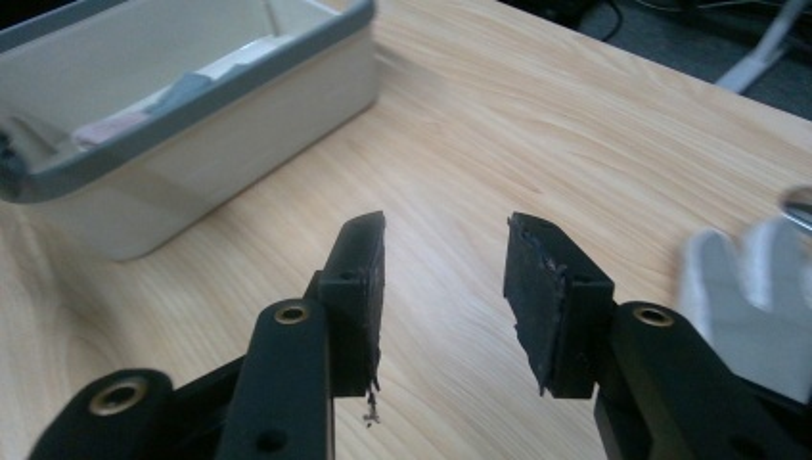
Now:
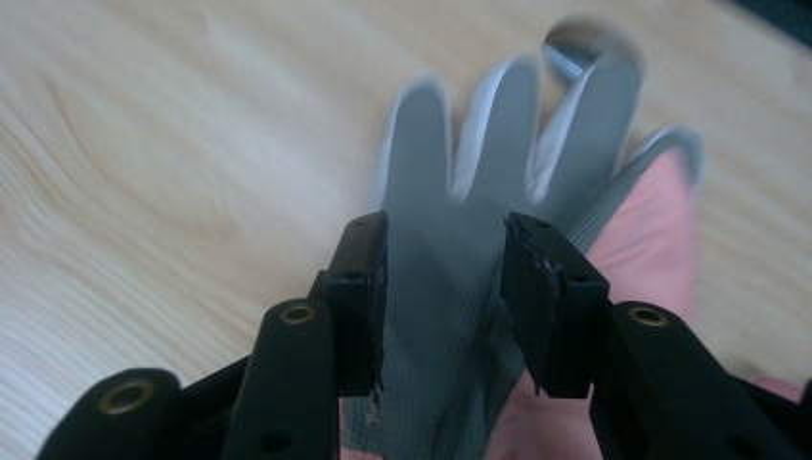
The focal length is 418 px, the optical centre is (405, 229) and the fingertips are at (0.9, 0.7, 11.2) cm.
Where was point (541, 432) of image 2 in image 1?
out of view
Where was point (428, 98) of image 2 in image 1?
[717, 241]
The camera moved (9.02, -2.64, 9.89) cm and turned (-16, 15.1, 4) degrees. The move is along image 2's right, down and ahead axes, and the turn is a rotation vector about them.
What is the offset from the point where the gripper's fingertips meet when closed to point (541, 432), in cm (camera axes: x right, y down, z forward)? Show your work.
In image 1: out of view, so can't triangulate
Estimated depth ≈ 12.2 cm
Right of the camera = (x − centre x) × depth ÷ focal length = (541 − 405) × 12.2 ÷ 418 = 4.0 cm
Down from the camera = (y − centre y) × depth ÷ focal length = (432 − 229) × 12.2 ÷ 418 = 5.9 cm
From the fingertips = (right, down, depth) − fingertips = (4.0, 5.9, 12.2) − (0.9, 0.7, 11.2) = (3.1, 5.2, 1.0) cm
Would the fingertips close on that exact spot? no
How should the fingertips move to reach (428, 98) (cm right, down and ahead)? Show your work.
In image 1: (717, 241)
Lens distortion: small
With the camera's turn undone = (717, 241) rotated by (16, -15.1, -4) degrees = (574, 112)
Shift in x = 574 − 428 = 146 px
Pixels from centre = 574 − 405 = 169 px
Depth = (focal length × move right − pixels from centre × move ahead) ÷ shift = (418 × 9.02 − 169 × 9.89) ÷ 146 = (3770.36 − 1671.41) ÷ 146 = 2098.95 ÷ 146 = 14.4 cm
Right of the camera = (x − centre x) × depth ÷ focal length = (428 − 405) × 14.4 ÷ 418 = 0.8 cm
Down from the camera = (y − centre y) × depth ÷ focal length = (98 − 229) × 14.4 ÷ 418 = -4.5 cm
From the fingertips = (right, down, depth) − fingertips = (0.8, -4.5, 14.4) − (0.9, 0.7, 11.2) = (-0.1, -5.2, 3.2) cm
Would the fingertips close on that exact spot? no
